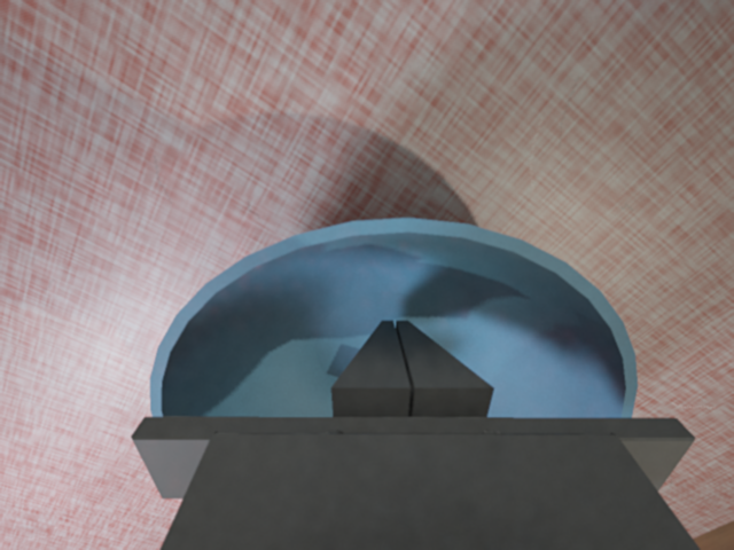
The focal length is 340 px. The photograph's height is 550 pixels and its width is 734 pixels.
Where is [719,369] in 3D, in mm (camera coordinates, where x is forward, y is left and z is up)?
(146, -153, -41)

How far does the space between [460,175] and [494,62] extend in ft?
0.102

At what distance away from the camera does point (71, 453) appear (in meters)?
0.171

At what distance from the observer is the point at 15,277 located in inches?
4.85

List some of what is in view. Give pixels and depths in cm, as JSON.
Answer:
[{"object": "bowl", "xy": [373, 279], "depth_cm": 11.9}]

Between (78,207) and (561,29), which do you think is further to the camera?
(78,207)

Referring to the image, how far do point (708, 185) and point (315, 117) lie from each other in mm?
126

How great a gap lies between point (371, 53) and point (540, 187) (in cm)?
6.6

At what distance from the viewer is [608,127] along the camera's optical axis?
0.100m

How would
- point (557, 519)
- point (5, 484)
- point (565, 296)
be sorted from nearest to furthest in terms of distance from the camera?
point (557, 519) → point (565, 296) → point (5, 484)

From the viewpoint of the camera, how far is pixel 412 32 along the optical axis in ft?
0.291

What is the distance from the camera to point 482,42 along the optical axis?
0.090 m

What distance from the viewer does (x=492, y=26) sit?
88 millimetres

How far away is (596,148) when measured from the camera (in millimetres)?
103

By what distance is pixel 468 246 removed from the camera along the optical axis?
89 mm

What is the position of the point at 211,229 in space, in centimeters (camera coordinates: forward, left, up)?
(11.5, 5.3, 1.5)

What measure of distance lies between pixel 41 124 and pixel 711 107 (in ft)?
0.643

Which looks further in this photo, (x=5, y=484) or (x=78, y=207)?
(x=5, y=484)
